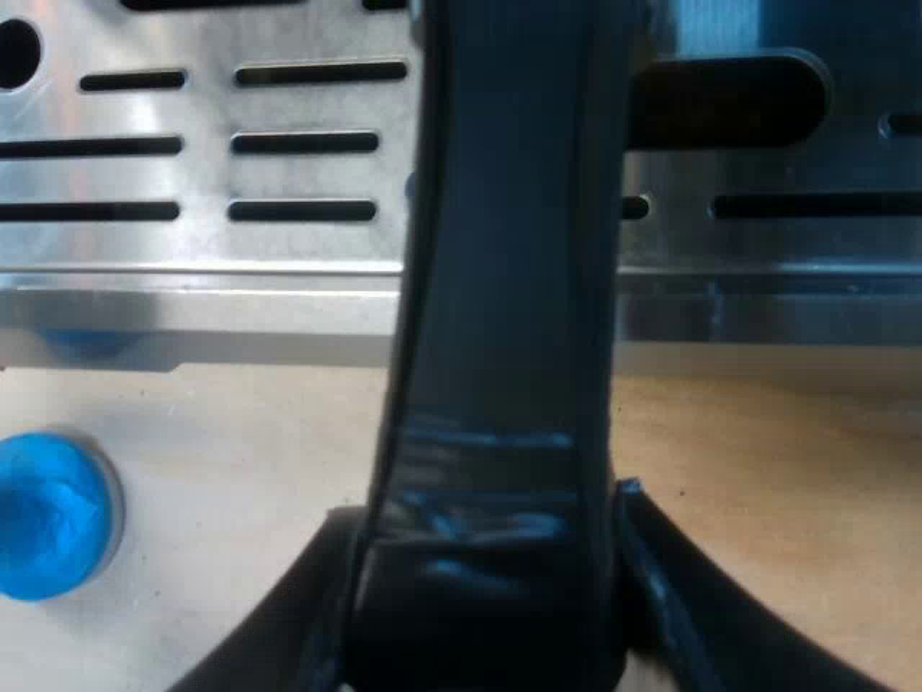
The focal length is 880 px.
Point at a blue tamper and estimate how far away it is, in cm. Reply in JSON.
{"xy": [51, 513], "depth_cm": 25.9}
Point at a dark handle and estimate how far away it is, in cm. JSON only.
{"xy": [503, 289], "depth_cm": 9.9}
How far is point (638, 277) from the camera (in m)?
0.190
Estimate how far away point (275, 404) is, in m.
0.268
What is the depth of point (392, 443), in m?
0.096
